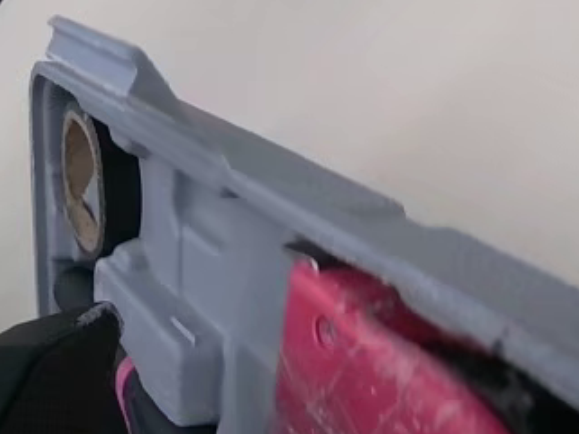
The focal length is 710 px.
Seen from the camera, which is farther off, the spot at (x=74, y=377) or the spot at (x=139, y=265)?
I'd go with the spot at (x=139, y=265).
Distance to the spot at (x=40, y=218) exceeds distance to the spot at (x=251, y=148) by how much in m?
The spot at (x=40, y=218) is farther by 0.088 m.
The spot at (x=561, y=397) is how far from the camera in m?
Roughly 0.062 m.
